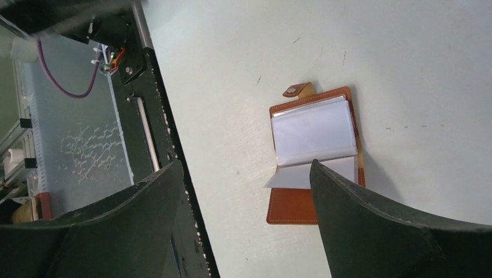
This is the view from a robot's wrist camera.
Is the card holder at (291, 205) on the gripper's line, within 5cm?
=> Nope.
